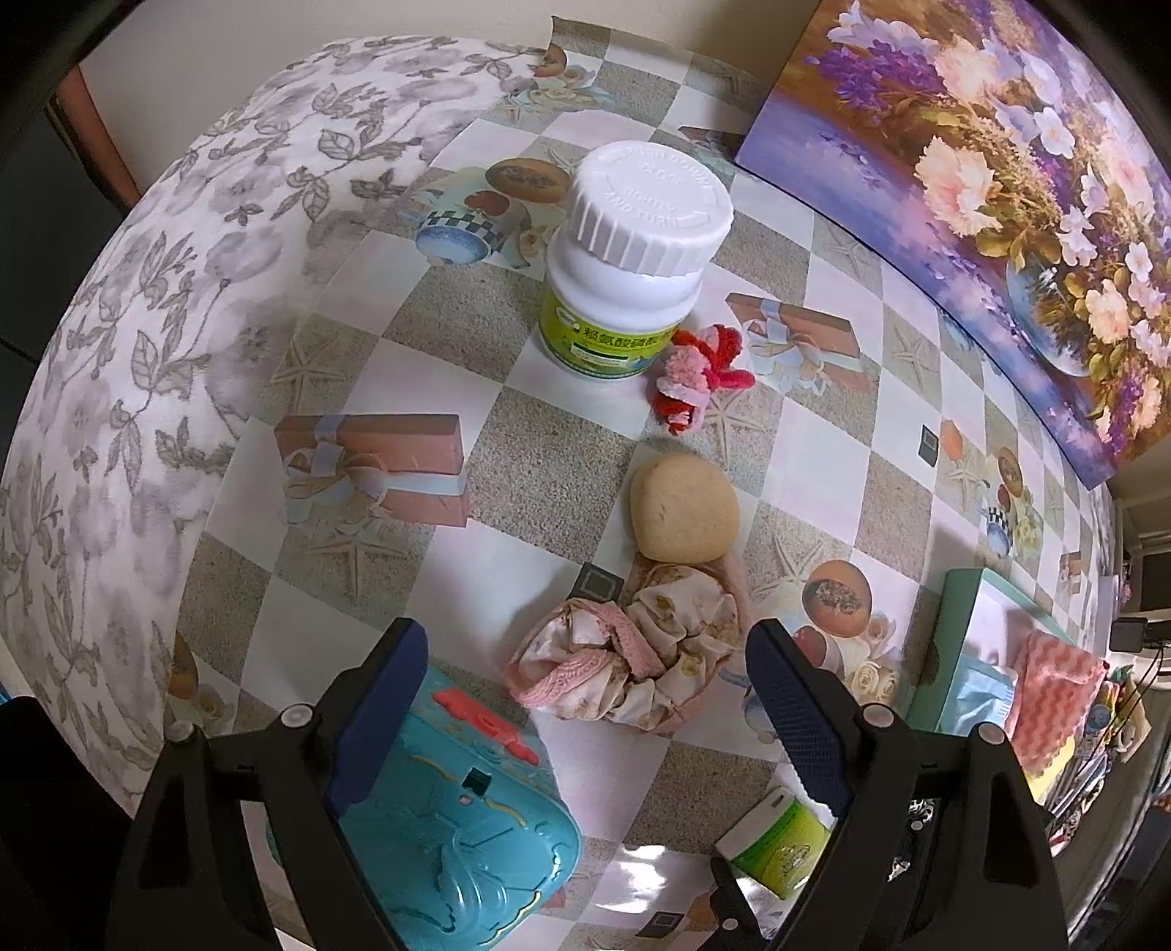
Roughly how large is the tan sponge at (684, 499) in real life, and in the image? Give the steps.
Real size ≈ 4.7 cm
Edge pixels: (684, 453), (684, 564)
Size in the image = 564 - 453 = 111 px
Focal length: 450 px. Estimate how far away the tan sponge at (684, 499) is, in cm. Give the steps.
Distance from the camera = focal length · real size / size in the image = 450 · 4.7 / 111 = 19.1 cm
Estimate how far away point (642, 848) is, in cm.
17.1
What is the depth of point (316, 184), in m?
0.20
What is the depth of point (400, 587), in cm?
17.5
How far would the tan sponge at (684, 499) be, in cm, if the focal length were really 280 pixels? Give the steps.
Distance from the camera = focal length · real size / size in the image = 280 · 4.7 / 111 = 11.9 cm
